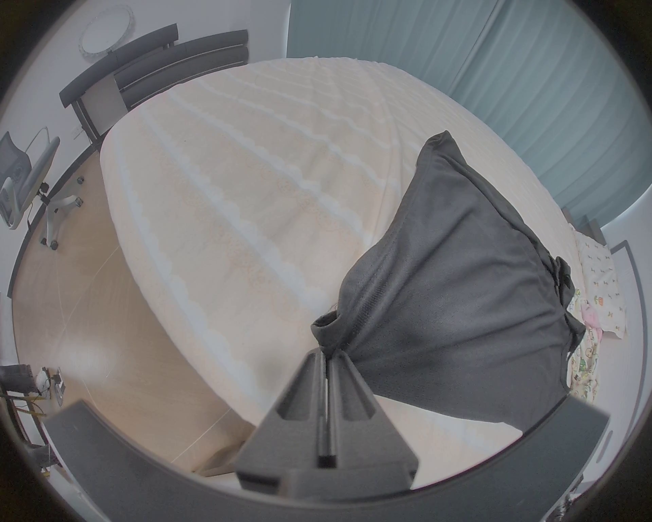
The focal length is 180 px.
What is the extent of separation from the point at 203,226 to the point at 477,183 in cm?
38.0

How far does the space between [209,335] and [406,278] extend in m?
0.164

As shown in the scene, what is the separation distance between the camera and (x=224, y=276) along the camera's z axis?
12.8 cm

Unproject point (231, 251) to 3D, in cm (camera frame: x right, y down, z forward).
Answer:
(-7.8, -0.8, 13.6)

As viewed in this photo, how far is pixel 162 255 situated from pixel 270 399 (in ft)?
0.493

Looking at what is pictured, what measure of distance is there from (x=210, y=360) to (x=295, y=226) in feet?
0.424

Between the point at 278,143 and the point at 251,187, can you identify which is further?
the point at 278,143

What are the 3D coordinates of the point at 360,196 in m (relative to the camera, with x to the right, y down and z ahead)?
(0.037, -0.068, 0.179)

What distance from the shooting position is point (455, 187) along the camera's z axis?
0.203 metres

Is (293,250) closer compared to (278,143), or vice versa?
(293,250)

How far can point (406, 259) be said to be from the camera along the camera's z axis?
0.473 feet

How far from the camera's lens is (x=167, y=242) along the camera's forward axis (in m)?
0.128

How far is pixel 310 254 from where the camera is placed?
0.480 feet

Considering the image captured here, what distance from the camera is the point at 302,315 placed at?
0.127 meters

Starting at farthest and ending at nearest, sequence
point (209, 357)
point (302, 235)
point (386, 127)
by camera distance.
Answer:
point (386, 127) → point (302, 235) → point (209, 357)

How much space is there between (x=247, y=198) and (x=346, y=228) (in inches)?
3.92

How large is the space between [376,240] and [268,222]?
0.330 ft

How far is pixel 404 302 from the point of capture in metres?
0.137

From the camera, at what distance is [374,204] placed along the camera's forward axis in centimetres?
17.8

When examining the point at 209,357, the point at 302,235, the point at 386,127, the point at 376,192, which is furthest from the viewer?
the point at 386,127

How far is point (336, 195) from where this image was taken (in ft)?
0.571

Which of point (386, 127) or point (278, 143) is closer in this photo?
point (278, 143)

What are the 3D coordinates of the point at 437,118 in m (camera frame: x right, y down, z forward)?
(0.315, -0.400, 0.359)
